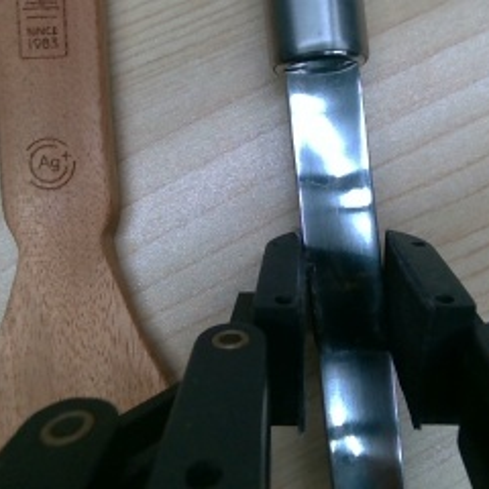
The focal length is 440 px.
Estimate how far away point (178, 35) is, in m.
0.11
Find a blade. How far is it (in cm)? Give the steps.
Location: (324, 88)
Edge pixels: (311, 278), (380, 271)
Size in pixels = sqrt((380 - 311)**2 + (278 - 271)**2) = 69 px
Real size ~ 1.4 cm
Depth = focal length * real size / size in pixels = 440 * 1.4 / 69 = 8.9 cm
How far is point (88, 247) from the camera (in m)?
0.10
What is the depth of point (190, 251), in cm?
11.0
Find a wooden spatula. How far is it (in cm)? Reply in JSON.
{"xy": [72, 351], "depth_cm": 10.2}
